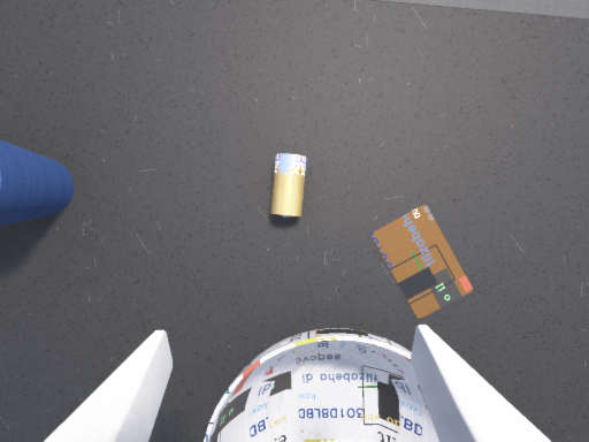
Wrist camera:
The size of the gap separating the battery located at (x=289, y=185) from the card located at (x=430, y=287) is 2.5 in.
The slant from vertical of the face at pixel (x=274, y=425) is 46 deg.
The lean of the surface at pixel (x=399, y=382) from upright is 41 deg.
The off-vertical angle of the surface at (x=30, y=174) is 7 deg.
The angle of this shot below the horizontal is 87 deg.
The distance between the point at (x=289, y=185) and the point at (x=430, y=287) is 6.0 in.
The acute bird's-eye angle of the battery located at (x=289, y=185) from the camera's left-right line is 85 deg.
